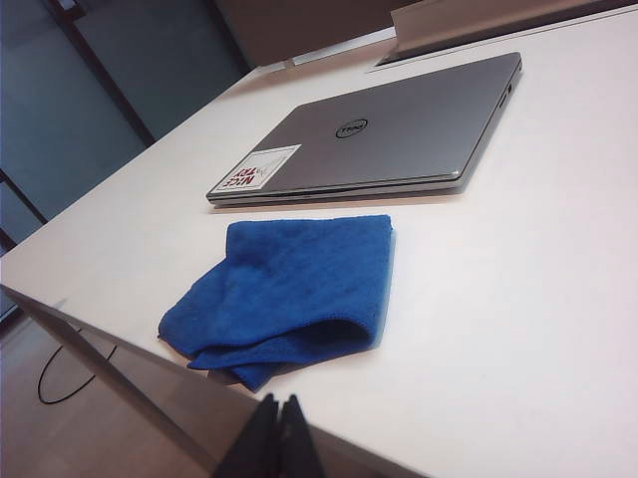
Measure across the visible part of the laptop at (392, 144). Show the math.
Actual span: about 33.5 cm
Edges: (211, 189), (498, 118)
Apparent span = sqrt((498 - 211)^2 + (189 - 118)^2) = 296 px
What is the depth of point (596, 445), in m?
0.187
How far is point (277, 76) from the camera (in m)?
1.016
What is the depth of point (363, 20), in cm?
84.3
